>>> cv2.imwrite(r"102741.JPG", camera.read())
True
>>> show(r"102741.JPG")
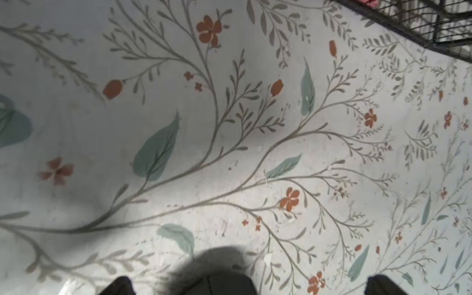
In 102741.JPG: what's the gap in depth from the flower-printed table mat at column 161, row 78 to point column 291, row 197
49 mm
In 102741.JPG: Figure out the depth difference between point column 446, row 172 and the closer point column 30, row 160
164 mm
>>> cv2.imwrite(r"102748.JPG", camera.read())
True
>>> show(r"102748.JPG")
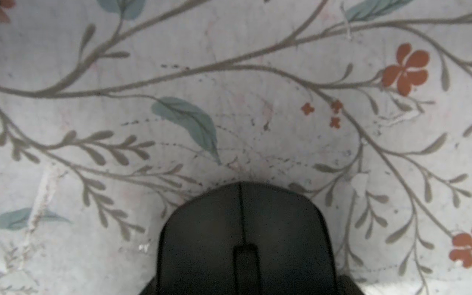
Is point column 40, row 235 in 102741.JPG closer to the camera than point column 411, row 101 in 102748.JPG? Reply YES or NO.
NO
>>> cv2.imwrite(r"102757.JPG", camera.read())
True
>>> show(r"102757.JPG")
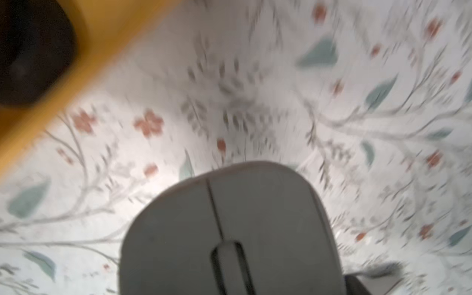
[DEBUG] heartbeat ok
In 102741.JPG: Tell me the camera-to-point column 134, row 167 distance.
117 mm
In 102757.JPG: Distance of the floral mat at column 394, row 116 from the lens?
199 mm
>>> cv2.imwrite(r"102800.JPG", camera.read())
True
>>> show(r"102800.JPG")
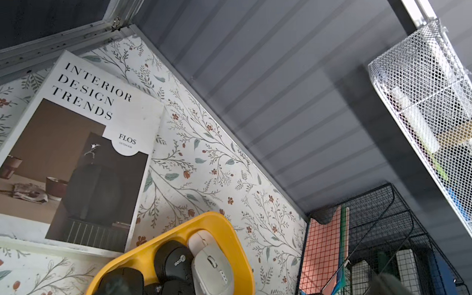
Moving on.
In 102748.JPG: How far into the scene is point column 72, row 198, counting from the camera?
89 mm
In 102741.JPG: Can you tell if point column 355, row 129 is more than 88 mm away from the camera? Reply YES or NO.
YES
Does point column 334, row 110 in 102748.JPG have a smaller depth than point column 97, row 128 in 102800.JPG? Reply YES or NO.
YES
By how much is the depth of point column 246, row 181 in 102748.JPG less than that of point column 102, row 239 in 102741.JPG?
27 mm
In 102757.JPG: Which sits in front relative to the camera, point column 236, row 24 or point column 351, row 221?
point column 236, row 24
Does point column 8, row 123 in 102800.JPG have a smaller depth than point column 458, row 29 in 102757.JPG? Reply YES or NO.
NO
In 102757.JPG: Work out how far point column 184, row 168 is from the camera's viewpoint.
175 mm
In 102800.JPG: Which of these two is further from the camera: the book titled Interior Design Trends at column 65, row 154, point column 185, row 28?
point column 185, row 28
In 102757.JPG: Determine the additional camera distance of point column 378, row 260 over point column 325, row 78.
65 mm
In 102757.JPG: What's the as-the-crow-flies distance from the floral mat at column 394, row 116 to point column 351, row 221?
93 mm
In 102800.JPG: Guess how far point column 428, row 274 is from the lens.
609 mm
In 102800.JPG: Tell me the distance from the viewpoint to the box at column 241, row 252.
447 mm
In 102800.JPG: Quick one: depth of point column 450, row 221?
617 mm
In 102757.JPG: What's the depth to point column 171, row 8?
146 mm
